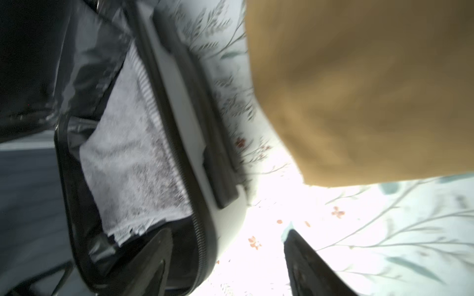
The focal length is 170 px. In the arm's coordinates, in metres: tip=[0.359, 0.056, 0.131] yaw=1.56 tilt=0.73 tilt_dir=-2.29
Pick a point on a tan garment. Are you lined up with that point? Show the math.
Tan garment: pixel (363, 70)
Going straight down, the gripper lands at: (284, 188)
Gap right in the picture ≈ 0.067 m
Gap up in the picture ≈ 0.102 m
Picture right, in the arm's axes = (cos(yaw), sin(yaw)) = (cos(1.56), sin(1.56)) = (0.011, 1.000)
Picture up, in the arm's axes = (-sin(yaw), cos(yaw)) = (-1.000, 0.011)
Move = gap right × picture right + gap up × picture up = 0.067 × (0.011, 1.000) + 0.102 × (-1.000, 0.011) = (-0.101, 0.068) m
New position = tip + move = (0.359, 0.056) + (-0.101, 0.068) = (0.258, 0.124) m
Length of the move = √((-0.101)² + 0.068²) = 0.122 m
Lined up (within 0.02 m)? 0.122 ≥ 0.02, so no
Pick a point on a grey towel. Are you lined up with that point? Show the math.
Grey towel: pixel (134, 180)
Going straight down, the gripper lands at: (284, 188)
Gap right in the picture ≈ -0.218 m
Gap up in the picture ≈ -0.005 m (measured parallel to the ground, though from here the point appears above the landing spot)
Picture right, in the arm's axes = (cos(yaw), sin(yaw)) = (cos(1.56), sin(1.56)) = (0.011, 1.000)
Picture up, in the arm's axes = (-sin(yaw), cos(yaw)) = (-1.000, 0.011)
Move = gap right × picture right + gap up × picture up = -0.218 × (0.011, 1.000) + (-0.005) × (-1.000, 0.011) = (0.003, -0.218) m
New position = tip + move = (0.359, 0.056) + (0.003, -0.218) = (0.362, -0.162) m
Length of the move = √(0.003² + (-0.218)²) = 0.218 m
Lined up (within 0.02 m)? 0.218 ≥ 0.02, so no
